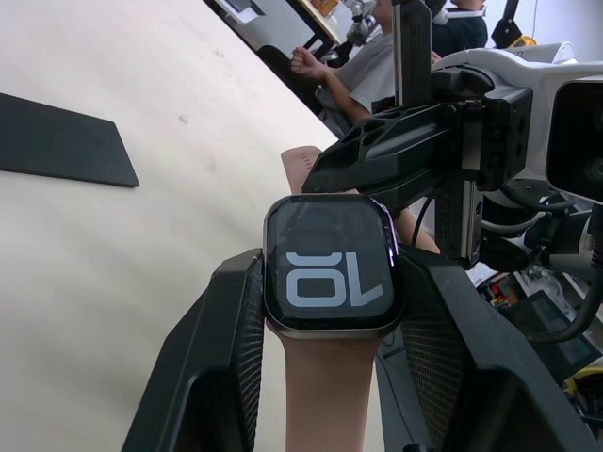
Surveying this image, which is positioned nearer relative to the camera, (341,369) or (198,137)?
(341,369)

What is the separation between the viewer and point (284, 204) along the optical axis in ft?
0.349

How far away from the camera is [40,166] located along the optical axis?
0.190m

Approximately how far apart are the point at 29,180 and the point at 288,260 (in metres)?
0.162

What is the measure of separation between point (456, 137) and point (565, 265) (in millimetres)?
228

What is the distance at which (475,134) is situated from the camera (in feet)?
0.477

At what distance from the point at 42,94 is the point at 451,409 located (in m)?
0.271

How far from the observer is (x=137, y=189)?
0.236 meters

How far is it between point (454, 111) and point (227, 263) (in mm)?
112

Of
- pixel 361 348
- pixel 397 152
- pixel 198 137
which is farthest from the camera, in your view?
pixel 198 137

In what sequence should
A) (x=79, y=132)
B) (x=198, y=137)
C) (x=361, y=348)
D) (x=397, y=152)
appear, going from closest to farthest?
(x=361, y=348) → (x=397, y=152) → (x=79, y=132) → (x=198, y=137)

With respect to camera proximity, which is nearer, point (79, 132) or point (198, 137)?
point (79, 132)

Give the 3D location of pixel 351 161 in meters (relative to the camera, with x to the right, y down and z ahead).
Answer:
(0.017, -0.020, 0.120)

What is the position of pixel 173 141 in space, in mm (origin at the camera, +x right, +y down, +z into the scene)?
(-103, -67, 301)

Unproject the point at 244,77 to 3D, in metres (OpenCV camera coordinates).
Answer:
(-0.082, -0.216, 0.546)

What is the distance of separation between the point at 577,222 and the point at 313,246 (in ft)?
1.002

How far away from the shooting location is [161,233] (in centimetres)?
22.7

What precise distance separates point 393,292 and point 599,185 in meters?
0.102

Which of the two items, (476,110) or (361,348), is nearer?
(361,348)

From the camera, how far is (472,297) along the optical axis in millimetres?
68

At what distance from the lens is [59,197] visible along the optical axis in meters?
0.190

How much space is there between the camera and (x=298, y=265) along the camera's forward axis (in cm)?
9.3

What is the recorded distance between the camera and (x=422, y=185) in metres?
0.132
